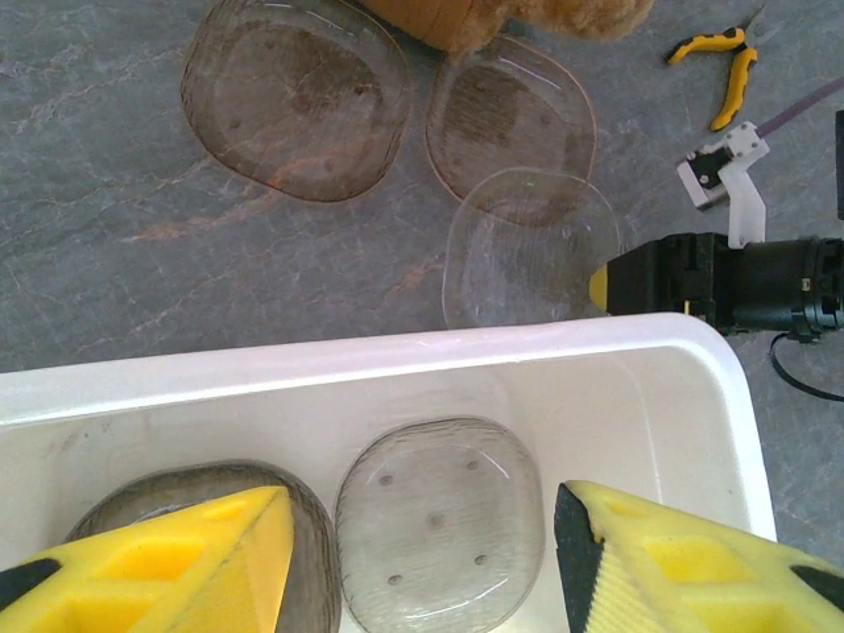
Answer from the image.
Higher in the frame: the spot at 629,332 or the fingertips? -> the spot at 629,332
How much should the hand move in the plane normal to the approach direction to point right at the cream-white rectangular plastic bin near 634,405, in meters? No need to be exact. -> 0.11 m right, 0.09 m down
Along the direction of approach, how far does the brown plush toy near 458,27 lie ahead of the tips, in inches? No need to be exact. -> 13 in
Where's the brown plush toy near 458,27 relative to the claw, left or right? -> right
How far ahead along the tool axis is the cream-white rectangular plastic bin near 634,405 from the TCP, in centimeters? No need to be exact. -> 16 cm
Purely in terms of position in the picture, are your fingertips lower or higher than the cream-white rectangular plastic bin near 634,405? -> lower
